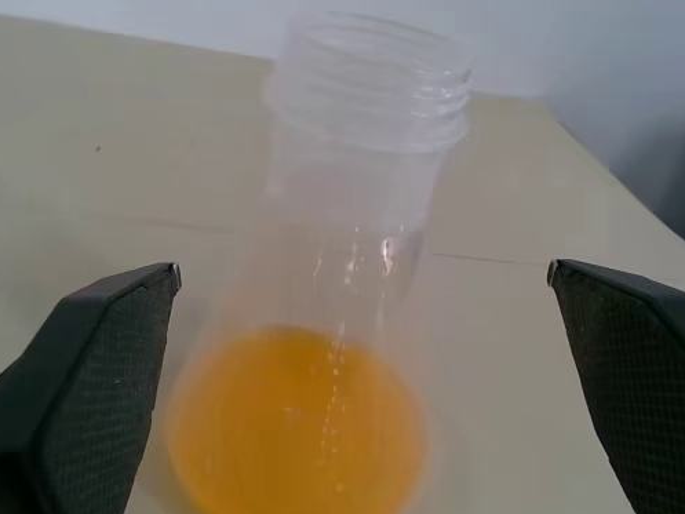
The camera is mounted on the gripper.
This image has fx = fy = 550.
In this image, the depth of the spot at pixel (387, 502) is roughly 0.200 m.
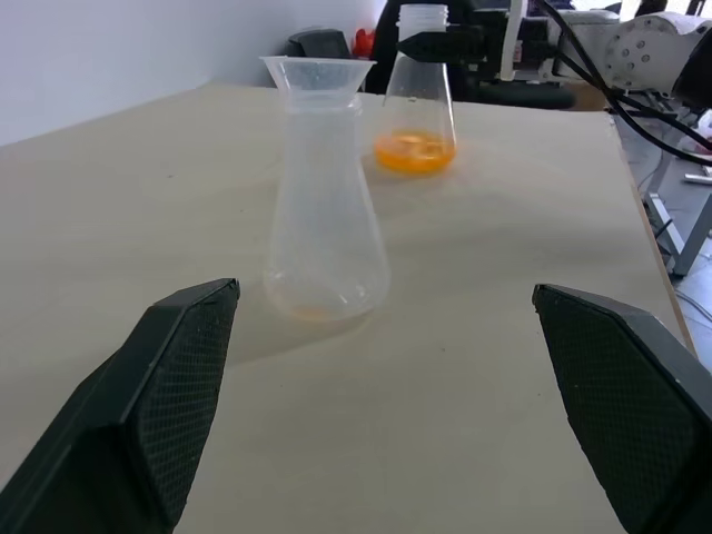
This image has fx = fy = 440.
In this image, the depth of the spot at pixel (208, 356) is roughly 0.082 m.
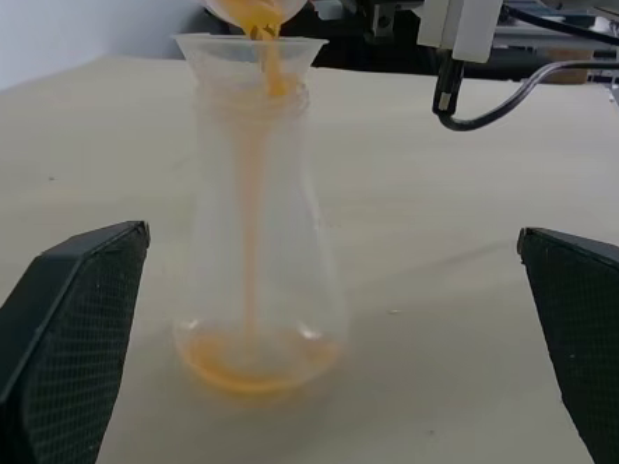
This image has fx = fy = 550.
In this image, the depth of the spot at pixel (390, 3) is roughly 0.232 m.
